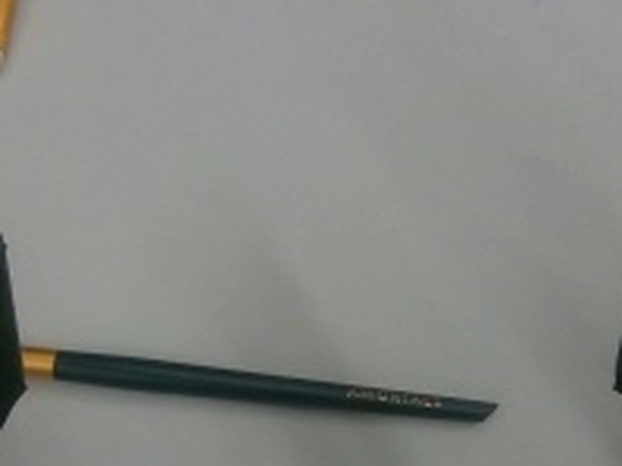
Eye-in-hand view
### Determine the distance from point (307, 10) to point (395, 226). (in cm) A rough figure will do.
8 cm

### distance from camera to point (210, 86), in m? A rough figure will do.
0.21 m

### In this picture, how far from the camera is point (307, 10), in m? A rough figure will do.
0.22 m

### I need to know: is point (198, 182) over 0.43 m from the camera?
no

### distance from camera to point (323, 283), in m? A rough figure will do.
0.18 m

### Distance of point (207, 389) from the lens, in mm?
163 mm

